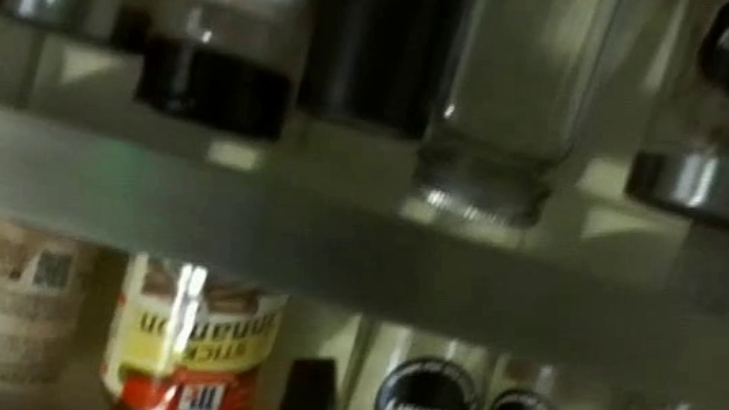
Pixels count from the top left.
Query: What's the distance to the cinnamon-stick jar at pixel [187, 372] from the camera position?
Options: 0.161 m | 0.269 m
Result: 0.269 m
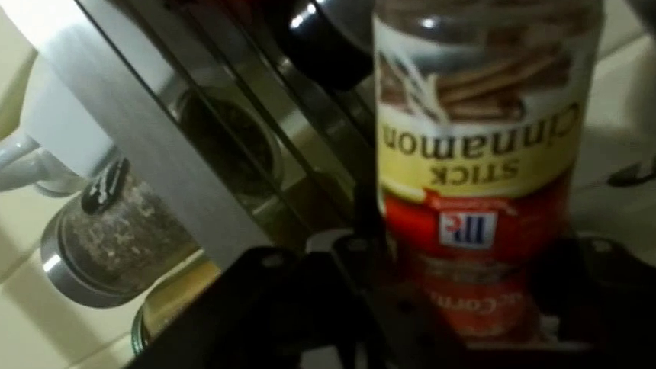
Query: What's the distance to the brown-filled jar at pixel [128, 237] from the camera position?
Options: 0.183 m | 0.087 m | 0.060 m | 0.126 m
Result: 0.183 m
